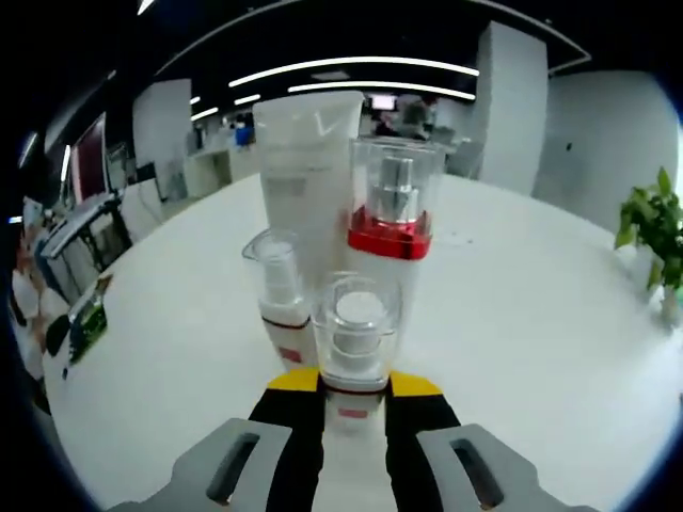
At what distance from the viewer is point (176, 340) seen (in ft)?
0.58

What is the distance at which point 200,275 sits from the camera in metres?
0.27

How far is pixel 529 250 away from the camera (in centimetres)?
34.5

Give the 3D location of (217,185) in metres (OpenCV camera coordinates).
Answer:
(-2.127, -1.261, 2.830)

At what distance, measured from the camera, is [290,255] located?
102mm

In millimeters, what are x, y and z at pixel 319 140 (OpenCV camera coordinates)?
(-16, -55, 86)

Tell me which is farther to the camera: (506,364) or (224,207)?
(224,207)

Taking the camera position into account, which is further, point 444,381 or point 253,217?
point 253,217

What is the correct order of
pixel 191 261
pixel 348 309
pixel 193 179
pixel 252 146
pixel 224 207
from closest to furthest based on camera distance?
pixel 348 309 → pixel 191 261 → pixel 224 207 → pixel 252 146 → pixel 193 179

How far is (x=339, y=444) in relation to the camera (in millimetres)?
122

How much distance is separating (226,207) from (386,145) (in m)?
0.53

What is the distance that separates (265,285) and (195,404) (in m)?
0.14

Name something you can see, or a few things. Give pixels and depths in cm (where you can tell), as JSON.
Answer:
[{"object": "round white table", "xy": [523, 320], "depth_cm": 21.0}, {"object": "potted plant", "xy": [651, 228]}, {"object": "small spray bottle", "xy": [280, 302], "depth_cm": 10.5}, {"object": "small clear-capped bottle", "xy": [358, 339]}, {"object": "red collar", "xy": [392, 228], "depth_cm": 9.3}, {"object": "white tube", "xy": [303, 161], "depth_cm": 9.1}]

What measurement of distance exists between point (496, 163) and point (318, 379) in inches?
107.83

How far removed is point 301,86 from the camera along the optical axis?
3.60m

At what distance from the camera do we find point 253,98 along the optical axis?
3.43 m

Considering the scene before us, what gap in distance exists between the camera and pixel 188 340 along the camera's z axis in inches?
7.08
